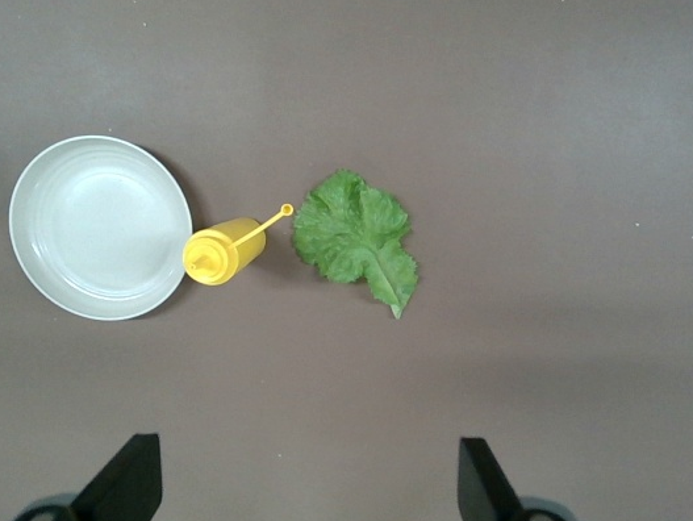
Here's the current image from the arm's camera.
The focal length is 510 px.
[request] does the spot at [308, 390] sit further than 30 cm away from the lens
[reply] yes
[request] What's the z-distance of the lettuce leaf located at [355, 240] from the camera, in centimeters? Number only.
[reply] 54.8
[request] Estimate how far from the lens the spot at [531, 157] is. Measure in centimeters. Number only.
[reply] 54.3
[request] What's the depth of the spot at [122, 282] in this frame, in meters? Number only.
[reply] 0.568
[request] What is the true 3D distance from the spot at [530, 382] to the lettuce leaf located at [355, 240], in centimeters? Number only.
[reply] 26.4
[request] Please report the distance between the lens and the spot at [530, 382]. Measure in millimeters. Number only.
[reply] 588
